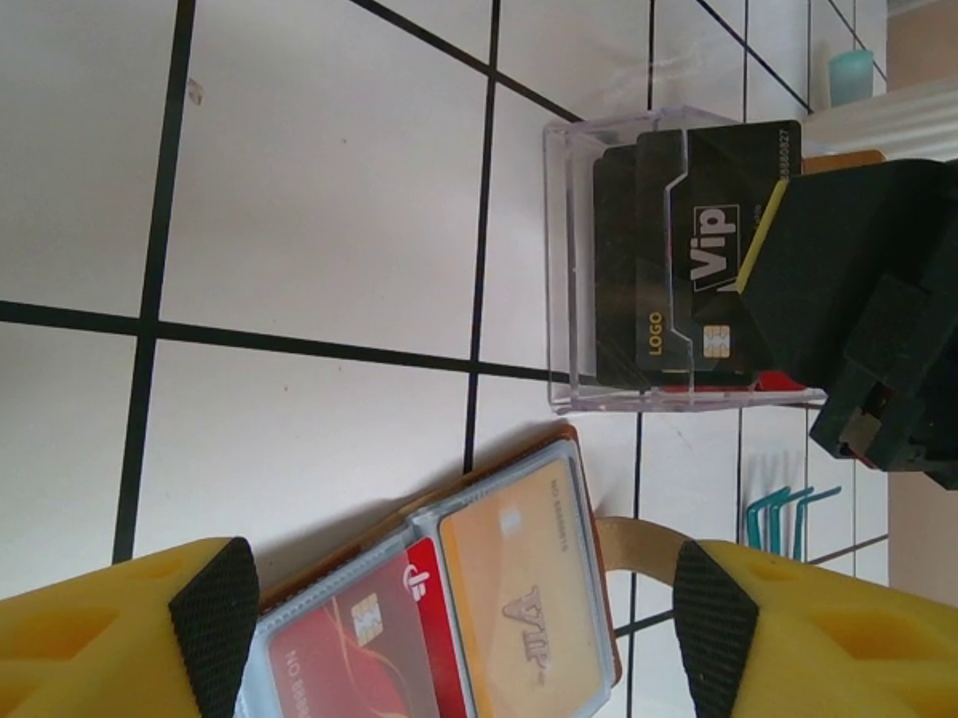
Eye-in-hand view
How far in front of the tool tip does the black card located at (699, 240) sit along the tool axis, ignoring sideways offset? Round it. 0.14 m
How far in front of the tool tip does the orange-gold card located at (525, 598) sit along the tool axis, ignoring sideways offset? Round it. 0.07 m
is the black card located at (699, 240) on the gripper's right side yep
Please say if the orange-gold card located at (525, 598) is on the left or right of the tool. right
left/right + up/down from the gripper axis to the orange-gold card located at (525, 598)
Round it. 0.02 m to the right, then 0.09 m down
